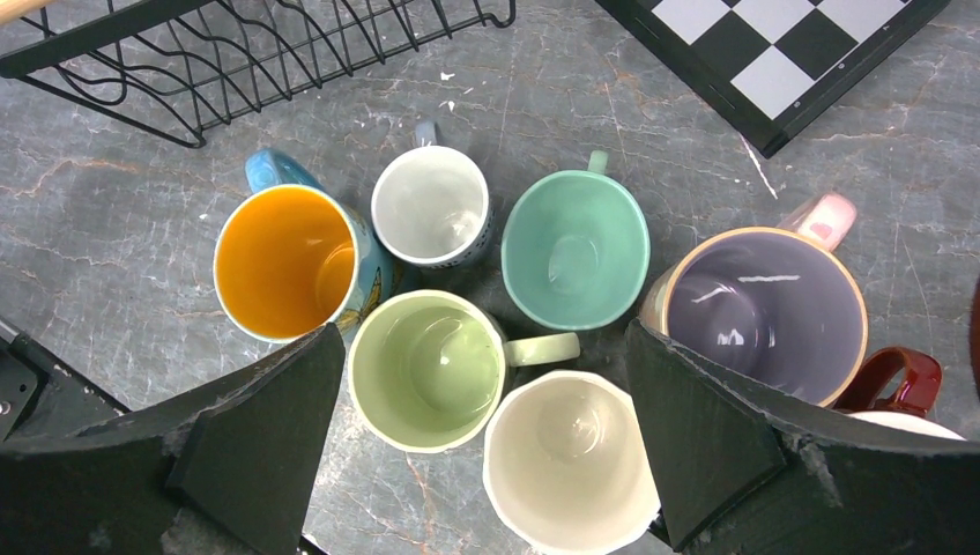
Measure how far the white cup @ (430,199) is from the gripper's fingertips.
Approximately 17.7 centimetres
Is the green cup @ (577,236) right of the gripper or left of it?
Right
What depth would a depth sensor at the camera report for the green cup @ (577,236)?
Approximately 34.6 centimetres
